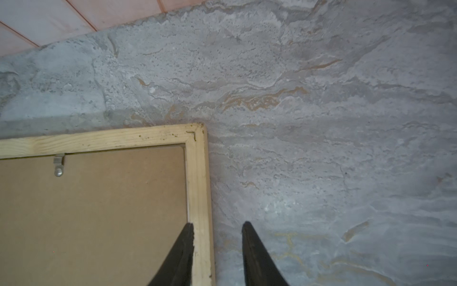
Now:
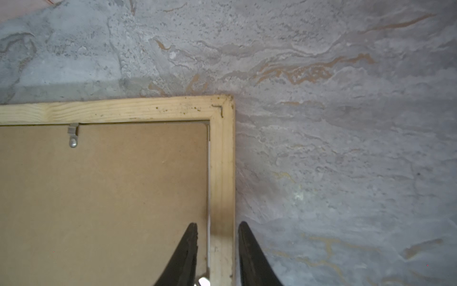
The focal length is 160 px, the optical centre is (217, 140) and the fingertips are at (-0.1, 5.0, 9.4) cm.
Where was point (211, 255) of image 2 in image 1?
[193, 259]
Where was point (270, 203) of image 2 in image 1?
[240, 209]
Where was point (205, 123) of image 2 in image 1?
[182, 146]
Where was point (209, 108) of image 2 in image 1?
[184, 134]
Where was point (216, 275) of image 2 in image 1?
[197, 278]
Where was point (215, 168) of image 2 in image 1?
[191, 183]
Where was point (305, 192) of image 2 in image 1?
[268, 196]
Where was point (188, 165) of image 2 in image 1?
[169, 182]
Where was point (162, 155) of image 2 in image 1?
[145, 176]
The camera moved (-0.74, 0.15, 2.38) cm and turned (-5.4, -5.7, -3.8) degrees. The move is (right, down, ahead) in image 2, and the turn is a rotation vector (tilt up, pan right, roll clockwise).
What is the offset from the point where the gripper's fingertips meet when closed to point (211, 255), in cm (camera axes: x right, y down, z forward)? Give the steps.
In image 1: (193, 259)
Lens distortion: small
Corrected for the turn = (193, 259) rotated by (5.4, 5.7, 3.8) degrees = (203, 235)
Shift in y = 235 − 255 = -20 px
Pixels from centre = 235 − 140 = 95 px
Depth = (focal length × move down − pixels from centre × move ahead) / shift = (160 × 0.15 − 95 × 2.38) / (-20) = (24 − 226.1) / (-20) = -202.1 / (-20) = 10.1 cm
Right of the camera ≈ -0.4 cm
Down from the camera ≈ 6.8 cm
Offset = (right, down, depth) − fingertips = (-0.4, 6.8, 10.1) − (-0.1, 5.0, 9.4) = (-0.3, 1.8, 0.7) cm
Between the fingers? no
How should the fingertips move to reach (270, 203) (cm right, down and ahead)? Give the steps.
In image 1: (240, 209)
Lens distortion: small
Corrected for the turn = (240, 209) rotated by (5.4, 5.7, 3.8) degrees = (251, 195)
Shift in x = 251 − 270 = -19 px
Pixels from centre = 251 − 217 = 34 px
Depth = (focal length × move right − pixels from centre × move ahead) / shift = (160 × (-0.74) − 34 × 2.38) / (-19) = (-118.4 − 80.92) / (-19) = -199.32 / (-19) = 10.5 cm
Right of the camera ≈ 3.4 cm
Down from the camera ≈ 3.9 cm
Offset = (right, down, depth) − fingertips = (3.4, 3.9, 10.5) − (-0.1, 5.0, 9.4) = (3.5, -1.1, 1.1) cm
Between the fingers? maybe
